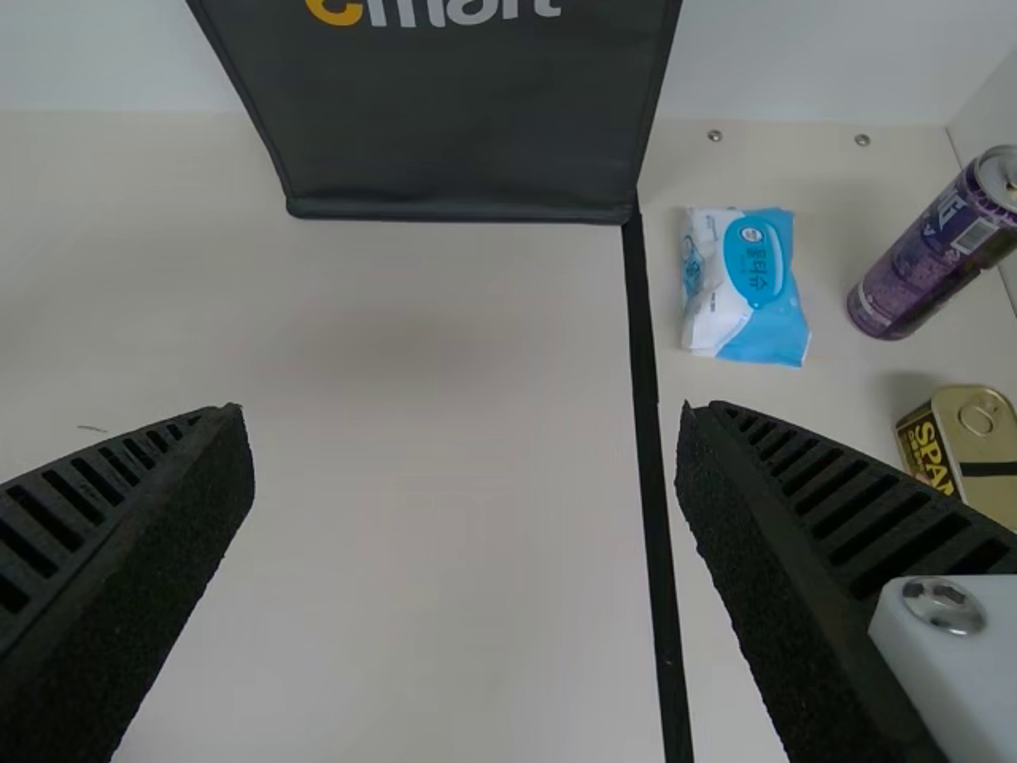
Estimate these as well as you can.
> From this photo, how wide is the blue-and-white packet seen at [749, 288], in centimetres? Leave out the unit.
8.8
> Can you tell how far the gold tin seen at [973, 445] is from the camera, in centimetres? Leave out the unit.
41.3
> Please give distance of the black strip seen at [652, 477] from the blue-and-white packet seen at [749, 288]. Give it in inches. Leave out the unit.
6.0
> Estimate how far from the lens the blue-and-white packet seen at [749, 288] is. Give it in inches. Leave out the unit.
17.7
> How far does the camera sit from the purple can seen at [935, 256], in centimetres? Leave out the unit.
41.2
